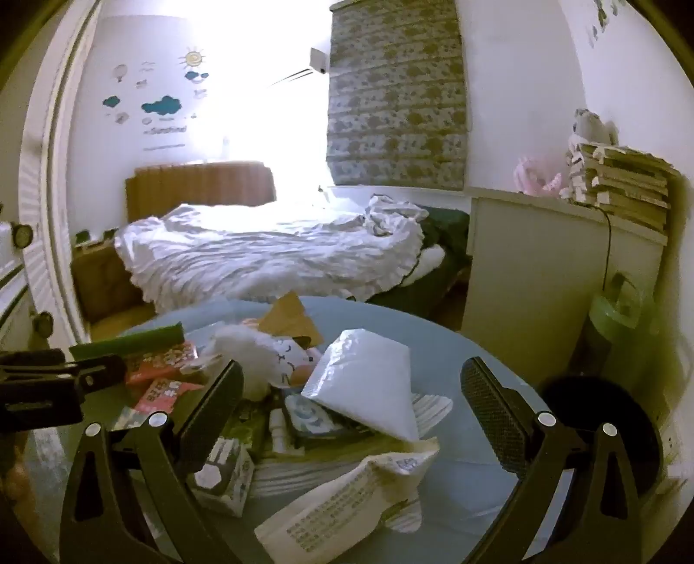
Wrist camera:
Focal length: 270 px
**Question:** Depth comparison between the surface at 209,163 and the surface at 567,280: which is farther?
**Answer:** The surface at 209,163

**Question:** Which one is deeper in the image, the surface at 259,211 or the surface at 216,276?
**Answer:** The surface at 259,211

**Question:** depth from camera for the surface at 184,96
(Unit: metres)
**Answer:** 1.65m

